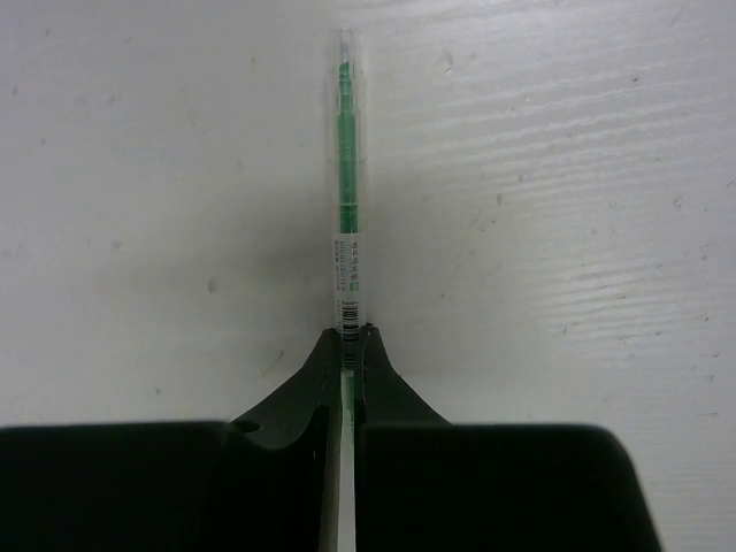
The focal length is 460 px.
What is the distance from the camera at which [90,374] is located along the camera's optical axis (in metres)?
0.170

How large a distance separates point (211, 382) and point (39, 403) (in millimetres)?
74

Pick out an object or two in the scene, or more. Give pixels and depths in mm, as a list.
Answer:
- thin green pen [346, 173]: 134 mm

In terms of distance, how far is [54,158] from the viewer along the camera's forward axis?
14.2 cm

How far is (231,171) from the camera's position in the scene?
0.455 ft

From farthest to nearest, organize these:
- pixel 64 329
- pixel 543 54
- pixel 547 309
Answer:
pixel 64 329 > pixel 547 309 > pixel 543 54

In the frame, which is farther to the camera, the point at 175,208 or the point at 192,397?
the point at 192,397

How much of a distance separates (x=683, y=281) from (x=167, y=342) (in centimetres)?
17.1

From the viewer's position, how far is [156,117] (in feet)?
0.443

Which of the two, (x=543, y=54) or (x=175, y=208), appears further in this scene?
(x=175, y=208)

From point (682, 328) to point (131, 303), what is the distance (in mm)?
183

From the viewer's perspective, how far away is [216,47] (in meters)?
0.127

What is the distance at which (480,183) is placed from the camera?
0.436ft

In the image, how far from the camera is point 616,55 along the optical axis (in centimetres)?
11.8

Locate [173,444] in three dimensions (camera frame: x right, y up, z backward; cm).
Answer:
(-1.4, -1.2, -3.3)

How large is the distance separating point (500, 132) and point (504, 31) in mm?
26

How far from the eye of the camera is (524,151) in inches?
5.06

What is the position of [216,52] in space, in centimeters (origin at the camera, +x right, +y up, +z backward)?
(-4.3, 6.4, -12.7)
